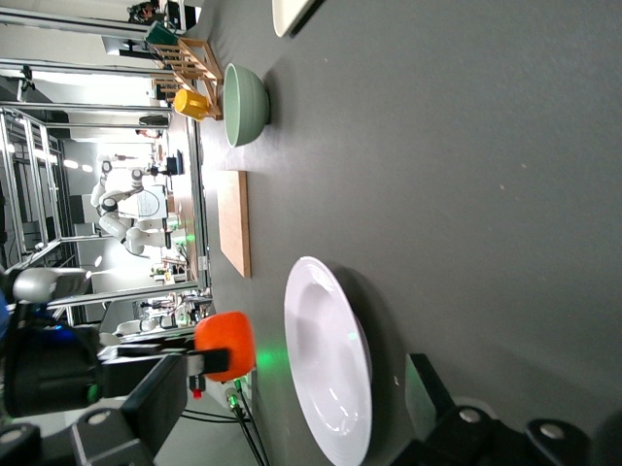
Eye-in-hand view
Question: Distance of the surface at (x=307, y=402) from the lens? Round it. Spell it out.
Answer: Forty-six centimetres.

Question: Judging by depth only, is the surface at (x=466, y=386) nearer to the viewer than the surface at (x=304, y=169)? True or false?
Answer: True.

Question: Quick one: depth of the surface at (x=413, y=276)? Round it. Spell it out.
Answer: Thirty centimetres.

